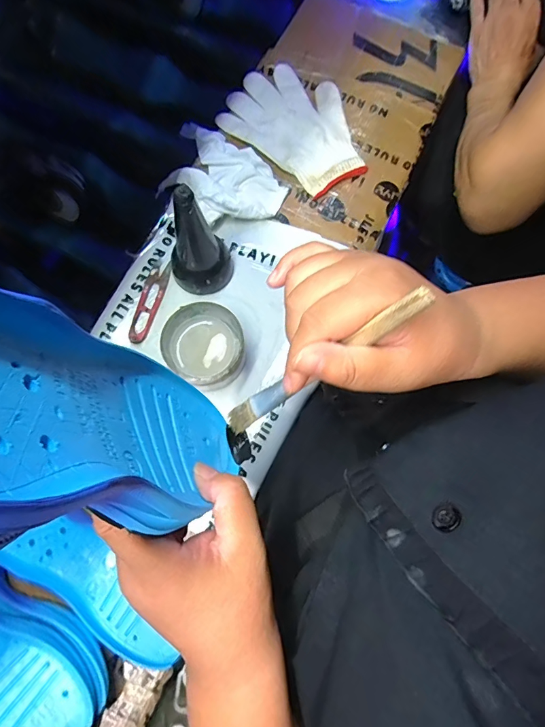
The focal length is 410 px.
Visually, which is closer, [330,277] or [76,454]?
[76,454]

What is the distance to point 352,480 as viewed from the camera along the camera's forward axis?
0.750 ft

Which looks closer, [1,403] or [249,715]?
[1,403]

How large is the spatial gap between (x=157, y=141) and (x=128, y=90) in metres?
0.150

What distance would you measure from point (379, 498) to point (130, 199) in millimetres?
531

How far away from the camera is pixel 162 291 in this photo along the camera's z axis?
480 mm

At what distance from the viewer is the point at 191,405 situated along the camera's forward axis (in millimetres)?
263

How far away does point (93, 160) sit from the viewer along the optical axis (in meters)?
0.571

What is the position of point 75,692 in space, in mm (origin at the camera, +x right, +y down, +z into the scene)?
(-173, 290, 365)

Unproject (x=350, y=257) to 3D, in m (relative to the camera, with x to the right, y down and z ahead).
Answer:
(0.043, -0.059, 0.230)

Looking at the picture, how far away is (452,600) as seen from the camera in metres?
0.165

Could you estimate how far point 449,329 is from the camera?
0.725 feet

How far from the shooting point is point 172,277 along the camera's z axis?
19.00 inches

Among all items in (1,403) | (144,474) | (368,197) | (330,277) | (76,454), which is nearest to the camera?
(1,403)

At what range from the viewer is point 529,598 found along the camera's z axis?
15.3cm

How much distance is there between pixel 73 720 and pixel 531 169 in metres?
0.663

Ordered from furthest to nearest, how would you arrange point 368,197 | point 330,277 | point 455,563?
point 368,197 → point 330,277 → point 455,563

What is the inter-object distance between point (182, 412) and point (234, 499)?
6.4 cm

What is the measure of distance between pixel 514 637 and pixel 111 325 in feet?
1.429

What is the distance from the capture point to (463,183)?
495 mm

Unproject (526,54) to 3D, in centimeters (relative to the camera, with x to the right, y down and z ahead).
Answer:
(34.4, -41.7, 56.0)

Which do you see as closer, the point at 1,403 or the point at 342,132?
the point at 1,403

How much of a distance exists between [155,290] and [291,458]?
24.9 cm
